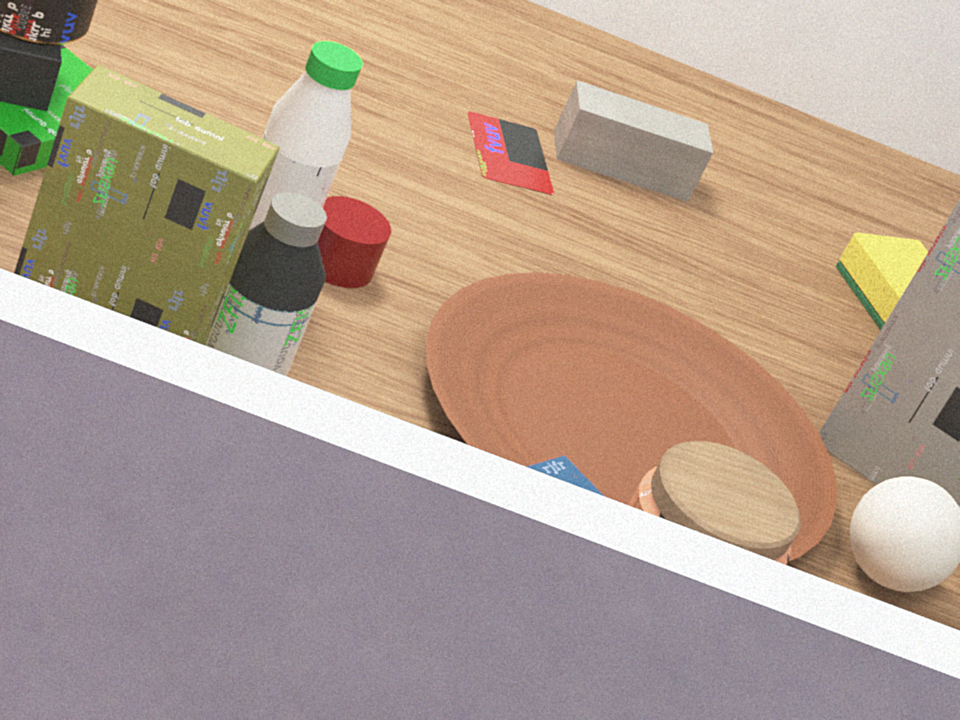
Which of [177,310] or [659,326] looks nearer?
[177,310]

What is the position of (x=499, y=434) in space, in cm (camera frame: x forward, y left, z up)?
(121.2, -1.1, -4.2)

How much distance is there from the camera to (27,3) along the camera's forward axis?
123.9 centimetres

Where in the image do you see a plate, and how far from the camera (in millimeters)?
(614, 388), 1305 millimeters

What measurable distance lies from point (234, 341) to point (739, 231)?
516 mm

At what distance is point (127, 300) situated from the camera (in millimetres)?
1064

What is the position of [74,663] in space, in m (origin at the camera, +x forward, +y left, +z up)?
(0.595, 0.113, -0.085)

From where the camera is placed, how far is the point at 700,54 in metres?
1.717

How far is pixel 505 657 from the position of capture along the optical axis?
1.893 ft

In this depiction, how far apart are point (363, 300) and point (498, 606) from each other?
2.396 feet

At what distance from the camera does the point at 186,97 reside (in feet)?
4.578

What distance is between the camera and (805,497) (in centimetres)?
126.9

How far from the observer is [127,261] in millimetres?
1052

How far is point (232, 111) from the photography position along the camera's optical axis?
55.24 inches

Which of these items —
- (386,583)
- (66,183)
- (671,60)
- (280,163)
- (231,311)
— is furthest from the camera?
(671,60)

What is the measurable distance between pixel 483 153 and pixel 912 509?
0.428 metres

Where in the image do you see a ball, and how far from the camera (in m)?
[906,534], 1.212 m

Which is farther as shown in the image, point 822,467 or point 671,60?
point 671,60

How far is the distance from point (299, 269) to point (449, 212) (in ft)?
0.988
